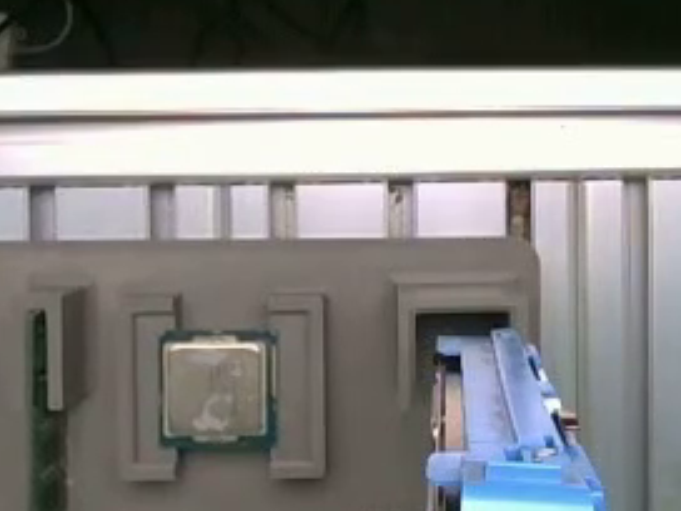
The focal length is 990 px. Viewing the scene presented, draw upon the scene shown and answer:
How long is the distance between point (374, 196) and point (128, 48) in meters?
0.90

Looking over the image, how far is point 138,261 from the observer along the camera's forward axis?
332mm

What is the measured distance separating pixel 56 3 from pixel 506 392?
3.625 feet

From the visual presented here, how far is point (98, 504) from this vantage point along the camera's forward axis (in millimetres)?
338

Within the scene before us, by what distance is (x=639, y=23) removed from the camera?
111.5 centimetres

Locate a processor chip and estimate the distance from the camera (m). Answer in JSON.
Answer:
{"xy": [214, 387], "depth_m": 0.321}

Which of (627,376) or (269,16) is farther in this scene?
(269,16)

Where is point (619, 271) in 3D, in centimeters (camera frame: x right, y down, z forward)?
(9.5, 0.6, 33.1)

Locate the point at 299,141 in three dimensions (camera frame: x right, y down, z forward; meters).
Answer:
(-0.013, -0.038, 0.334)

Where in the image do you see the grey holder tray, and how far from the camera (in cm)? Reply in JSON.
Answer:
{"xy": [334, 281], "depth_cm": 32.6}

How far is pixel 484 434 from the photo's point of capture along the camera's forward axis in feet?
0.51

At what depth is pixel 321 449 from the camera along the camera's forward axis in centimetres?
32.3

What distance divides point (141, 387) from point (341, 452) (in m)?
0.07

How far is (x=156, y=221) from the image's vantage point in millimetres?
340

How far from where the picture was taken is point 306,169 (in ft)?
1.10

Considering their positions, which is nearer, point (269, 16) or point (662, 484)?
point (662, 484)

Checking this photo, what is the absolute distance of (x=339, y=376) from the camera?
12.89 inches

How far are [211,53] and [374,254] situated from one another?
0.88 metres
